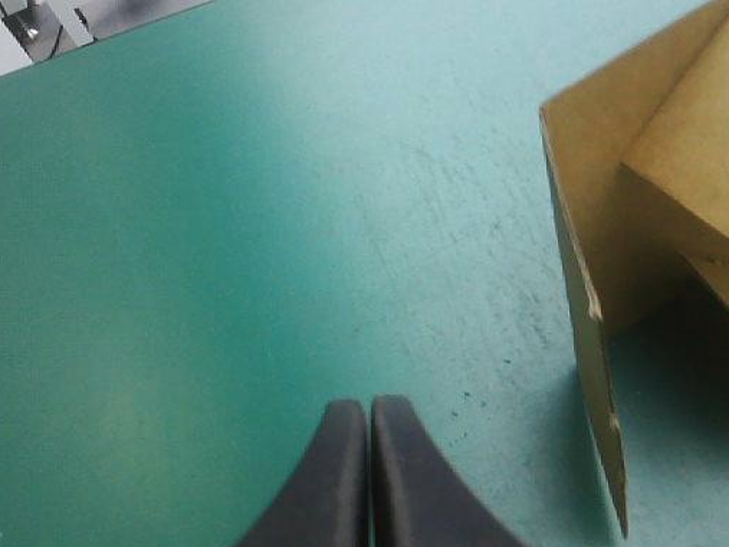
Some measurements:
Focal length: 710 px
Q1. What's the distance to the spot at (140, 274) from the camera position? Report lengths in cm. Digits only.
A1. 49.3

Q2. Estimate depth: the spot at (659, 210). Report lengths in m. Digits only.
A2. 0.342

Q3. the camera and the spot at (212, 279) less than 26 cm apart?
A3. no

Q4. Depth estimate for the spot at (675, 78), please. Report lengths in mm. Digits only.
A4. 280

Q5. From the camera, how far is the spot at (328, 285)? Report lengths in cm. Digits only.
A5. 46.0

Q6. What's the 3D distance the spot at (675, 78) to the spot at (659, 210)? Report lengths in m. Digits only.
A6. 0.080

